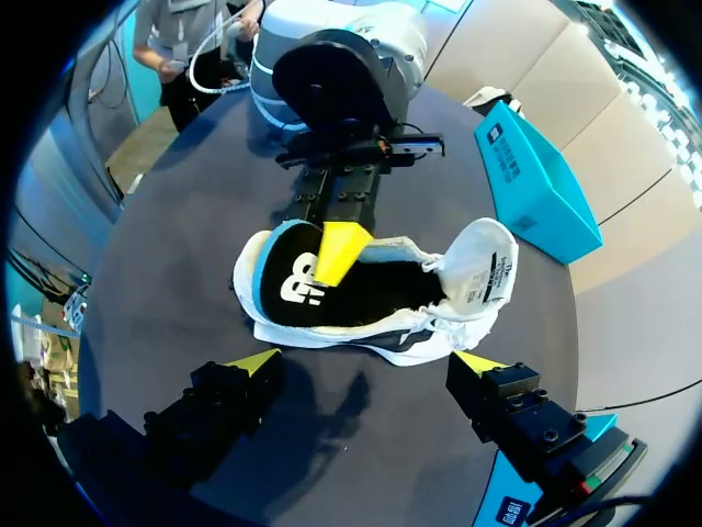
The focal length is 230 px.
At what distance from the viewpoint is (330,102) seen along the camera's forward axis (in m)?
0.121

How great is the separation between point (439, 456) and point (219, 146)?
551 mm

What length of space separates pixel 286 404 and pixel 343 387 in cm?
6.4

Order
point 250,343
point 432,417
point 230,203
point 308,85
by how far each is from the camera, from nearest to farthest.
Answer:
point 308,85 < point 250,343 < point 432,417 < point 230,203

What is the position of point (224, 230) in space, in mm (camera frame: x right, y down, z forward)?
(-173, -49, 239)

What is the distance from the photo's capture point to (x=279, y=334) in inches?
8.12

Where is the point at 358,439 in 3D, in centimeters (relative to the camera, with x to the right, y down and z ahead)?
(-0.9, 18.3, 20.1)

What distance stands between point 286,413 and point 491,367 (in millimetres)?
204

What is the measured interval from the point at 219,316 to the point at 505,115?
68.9cm

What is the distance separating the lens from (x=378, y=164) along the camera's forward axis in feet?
0.468

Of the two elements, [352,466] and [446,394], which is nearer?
[352,466]

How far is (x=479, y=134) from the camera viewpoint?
0.509m

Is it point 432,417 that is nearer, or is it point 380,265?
point 380,265

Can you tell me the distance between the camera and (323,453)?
184 millimetres

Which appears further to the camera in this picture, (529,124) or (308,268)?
(529,124)

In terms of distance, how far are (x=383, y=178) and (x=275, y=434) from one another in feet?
1.222

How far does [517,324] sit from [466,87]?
1.913 m

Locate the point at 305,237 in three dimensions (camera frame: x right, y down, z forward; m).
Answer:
(-0.033, -0.017, 0.121)

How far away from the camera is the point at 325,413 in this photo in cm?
20.4

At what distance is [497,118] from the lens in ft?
1.411

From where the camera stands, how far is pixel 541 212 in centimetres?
32.9

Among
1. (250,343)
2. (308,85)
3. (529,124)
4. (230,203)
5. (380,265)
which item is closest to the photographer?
(308,85)

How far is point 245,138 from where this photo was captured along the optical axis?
0.973ft
